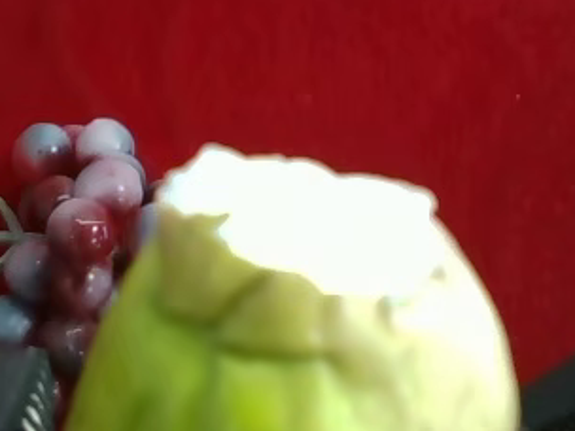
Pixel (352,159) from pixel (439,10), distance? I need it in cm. 9 centimeters.
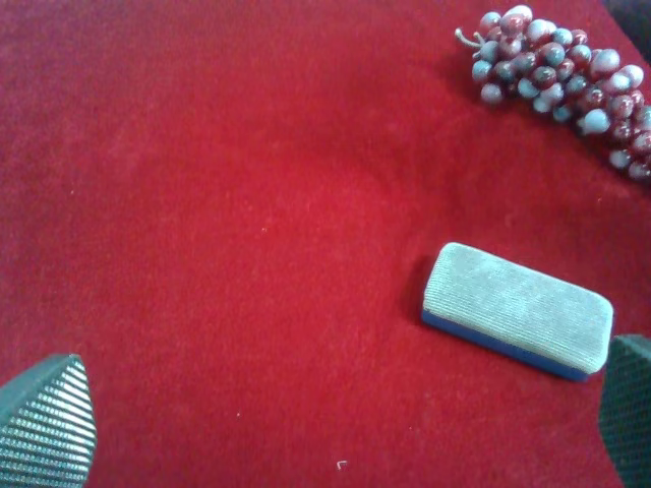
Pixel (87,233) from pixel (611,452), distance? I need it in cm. 39 centimeters.
